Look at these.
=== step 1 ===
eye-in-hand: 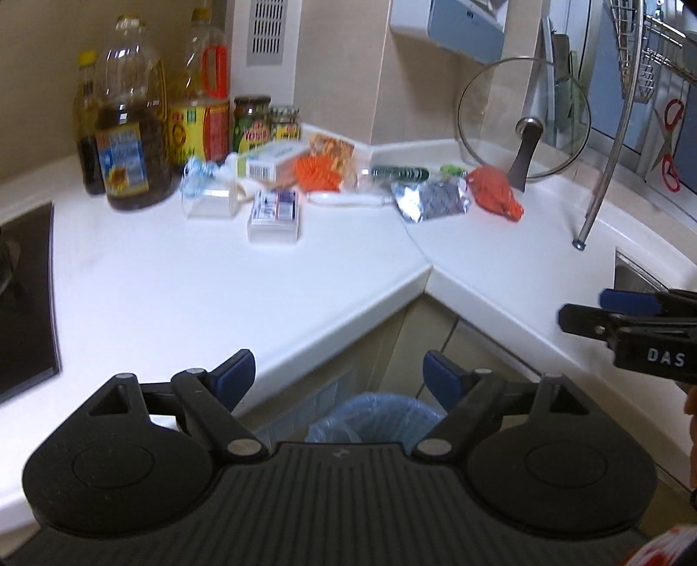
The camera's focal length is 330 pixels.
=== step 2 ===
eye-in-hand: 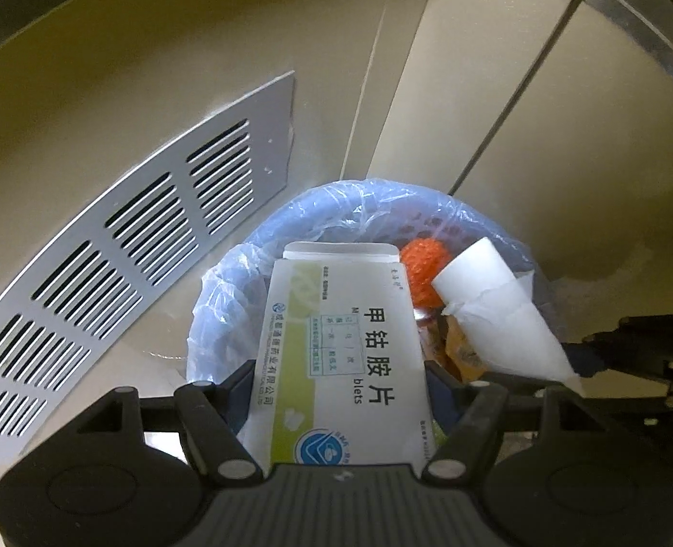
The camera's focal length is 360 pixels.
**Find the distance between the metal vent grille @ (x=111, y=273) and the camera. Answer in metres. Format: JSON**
{"result_m": 0.120}

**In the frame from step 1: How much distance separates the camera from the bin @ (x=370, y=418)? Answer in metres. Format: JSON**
{"result_m": 0.479}

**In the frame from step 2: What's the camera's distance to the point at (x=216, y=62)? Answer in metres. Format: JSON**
{"result_m": 0.094}

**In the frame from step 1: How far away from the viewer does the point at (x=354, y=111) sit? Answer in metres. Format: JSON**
{"result_m": 0.496}

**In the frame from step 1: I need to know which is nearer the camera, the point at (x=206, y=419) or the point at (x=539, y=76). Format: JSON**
{"result": "point at (x=206, y=419)"}

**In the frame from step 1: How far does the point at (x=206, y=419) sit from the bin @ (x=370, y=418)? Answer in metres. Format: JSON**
{"result_m": 0.462}

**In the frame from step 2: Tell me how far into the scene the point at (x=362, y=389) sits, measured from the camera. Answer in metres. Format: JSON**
{"result_m": 0.129}

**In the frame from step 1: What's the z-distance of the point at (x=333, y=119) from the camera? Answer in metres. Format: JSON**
{"result_m": 0.538}

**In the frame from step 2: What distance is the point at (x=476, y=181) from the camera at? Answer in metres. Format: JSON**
{"result_m": 0.233}

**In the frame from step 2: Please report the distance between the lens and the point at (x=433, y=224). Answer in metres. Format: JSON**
{"result_m": 0.252}

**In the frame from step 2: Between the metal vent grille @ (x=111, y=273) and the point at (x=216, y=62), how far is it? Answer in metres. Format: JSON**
{"result_m": 0.086}

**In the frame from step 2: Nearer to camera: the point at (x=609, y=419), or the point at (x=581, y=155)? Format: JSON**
{"result": "point at (x=609, y=419)"}

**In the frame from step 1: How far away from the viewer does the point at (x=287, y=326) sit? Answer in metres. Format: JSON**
{"result_m": 0.263}

